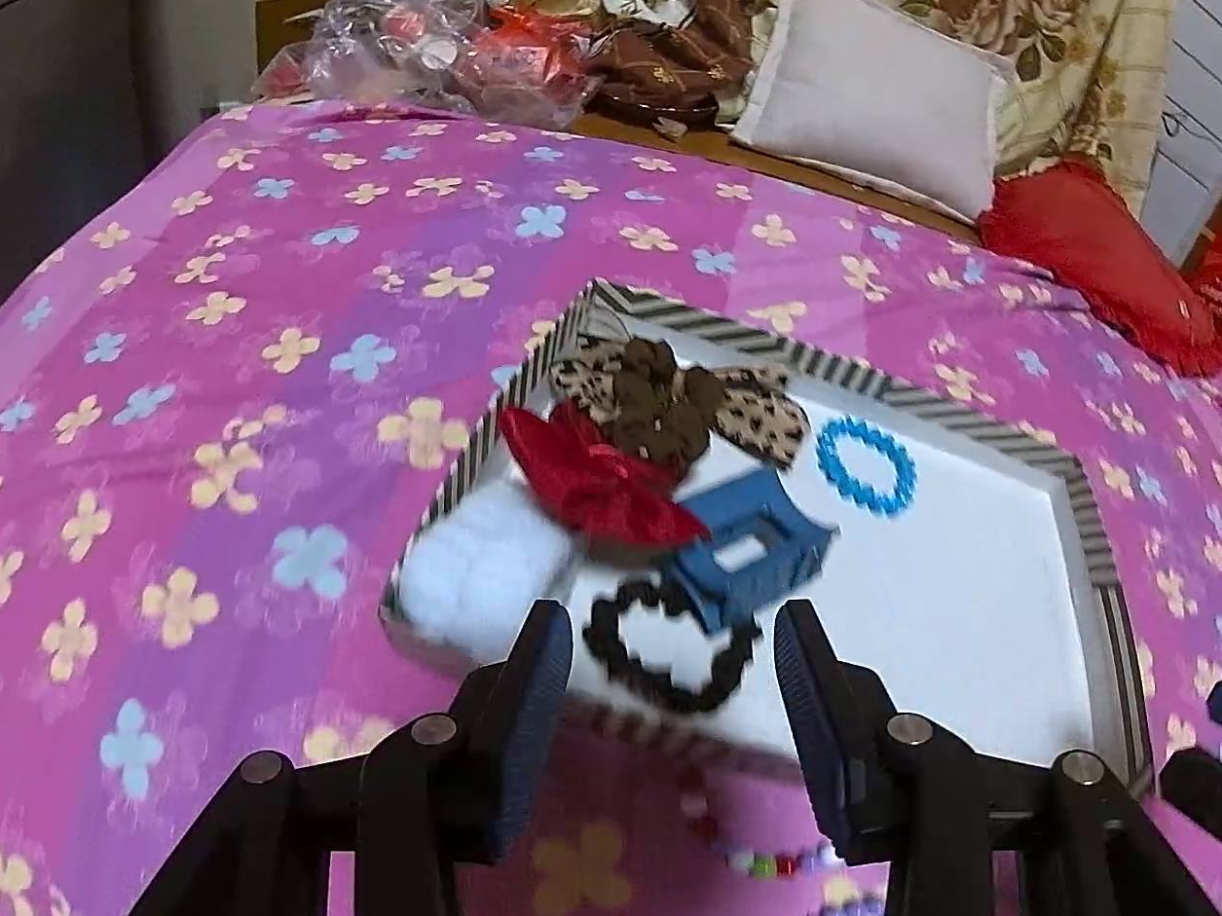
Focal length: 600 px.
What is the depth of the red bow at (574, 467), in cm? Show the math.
Real span ≈ 7.9 cm
Edge pixels: (499, 422), (693, 540)
Apparent span = sqrt((693 - 499)^2 + (540 - 422)^2) = 227 px
Distance = focal length * real span / apparent span = 600 * 7.9 / 227 = 20.9 cm
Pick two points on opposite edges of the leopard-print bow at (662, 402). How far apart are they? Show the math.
Real span ≈ 13.0 cm
Edge pixels: (552, 377), (804, 434)
Apparent span = sqrt((804 - 552)^2 + (434 - 377)^2) = 258 px
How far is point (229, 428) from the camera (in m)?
0.255
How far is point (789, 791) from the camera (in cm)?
20.5
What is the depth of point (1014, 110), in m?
0.774
